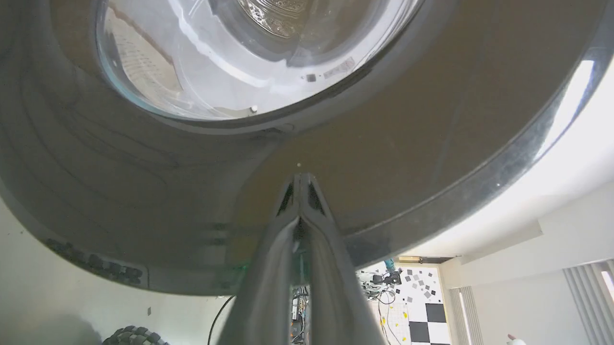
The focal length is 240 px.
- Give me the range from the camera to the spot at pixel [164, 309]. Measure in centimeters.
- The distance between the lens and the spot at pixel [164, 309] is 71.3 centimeters.
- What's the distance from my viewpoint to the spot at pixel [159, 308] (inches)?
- The spot at pixel [159, 308] is at a depth of 27.4 inches.
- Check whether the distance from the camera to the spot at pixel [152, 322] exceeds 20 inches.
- yes
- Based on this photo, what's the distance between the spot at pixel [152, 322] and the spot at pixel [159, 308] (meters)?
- Taking depth into account, the spot at pixel [152, 322] and the spot at pixel [159, 308] are 0.041 meters apart.
